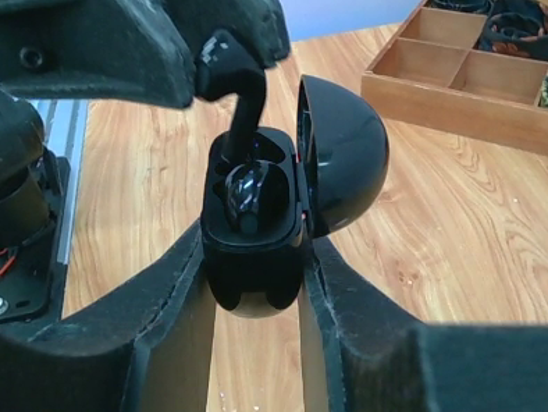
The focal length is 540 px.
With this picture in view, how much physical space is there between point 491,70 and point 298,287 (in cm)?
53.7

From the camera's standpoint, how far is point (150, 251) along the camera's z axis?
0.479 metres

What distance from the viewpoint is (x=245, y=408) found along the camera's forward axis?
370mm

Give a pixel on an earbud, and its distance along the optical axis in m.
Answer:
[244, 116], 0.110 m

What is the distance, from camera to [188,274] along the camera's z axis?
104 millimetres

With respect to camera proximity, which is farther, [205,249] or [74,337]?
[205,249]

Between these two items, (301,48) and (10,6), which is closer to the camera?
(10,6)

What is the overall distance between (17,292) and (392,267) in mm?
305

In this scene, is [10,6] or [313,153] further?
[10,6]

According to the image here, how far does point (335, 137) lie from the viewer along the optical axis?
10.3cm

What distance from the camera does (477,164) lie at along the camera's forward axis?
513mm

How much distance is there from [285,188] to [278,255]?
0.045 feet

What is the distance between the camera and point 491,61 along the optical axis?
564 mm

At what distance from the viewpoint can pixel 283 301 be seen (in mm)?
115

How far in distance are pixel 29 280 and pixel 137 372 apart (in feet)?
1.432

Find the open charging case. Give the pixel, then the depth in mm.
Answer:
(253, 248), 102 mm

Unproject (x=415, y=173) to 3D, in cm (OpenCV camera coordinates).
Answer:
(13.5, -3.2, 51.4)

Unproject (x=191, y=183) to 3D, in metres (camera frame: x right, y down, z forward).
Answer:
(-0.082, -0.023, 0.538)

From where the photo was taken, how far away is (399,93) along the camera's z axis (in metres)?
0.549
